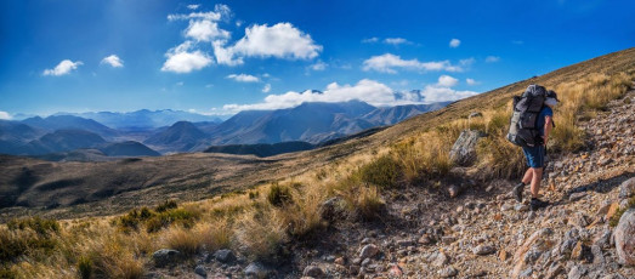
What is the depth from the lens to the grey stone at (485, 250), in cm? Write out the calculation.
Opposite edges: (472, 249), (495, 249)
Physical span across the line of sight ≈ 36.9 cm
Span in pixels = 495 − 472 = 23 px
Focal length ≈ 300 px
Depth = focal length × physical span ÷ span in pixels = 300 × 36.9 ÷ 23 = 481.3 cm
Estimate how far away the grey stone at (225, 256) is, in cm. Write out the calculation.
Opposite edges: (213, 255), (234, 255)
Physical span across the line of sight ≈ 38.0 cm
Span in pixels = 234 − 213 = 21 px
Depth = focal length × physical span ÷ span in pixels = 300 × 38.0 ÷ 21 = 542.9 cm
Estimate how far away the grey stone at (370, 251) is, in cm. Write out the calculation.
Opposite edges: (359, 252), (378, 249)
Physical span across the line of sight ≈ 35.6 cm
Span in pixels = √((378 − 359)² + (252 − 249)²) = 19 px
Depth = focal length × physical span ÷ span in pixels = 300 × 35.6 ÷ 19 = 562.1 cm
